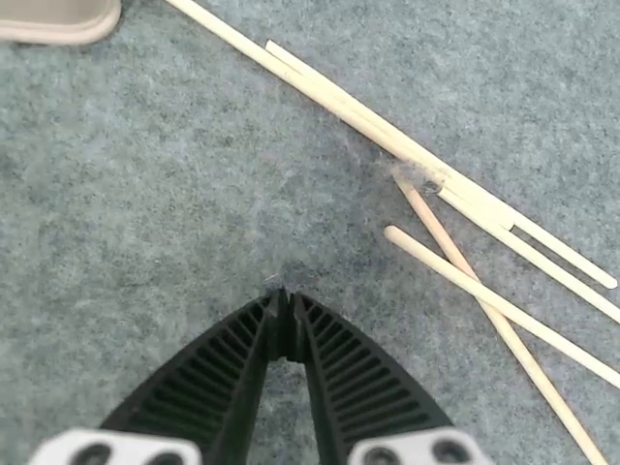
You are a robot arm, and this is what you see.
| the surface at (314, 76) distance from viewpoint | 0.187 m |
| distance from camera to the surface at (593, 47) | 0.258 m |
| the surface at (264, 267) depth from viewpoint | 0.164 m |
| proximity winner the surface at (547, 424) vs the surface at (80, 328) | The surface at (80, 328) |
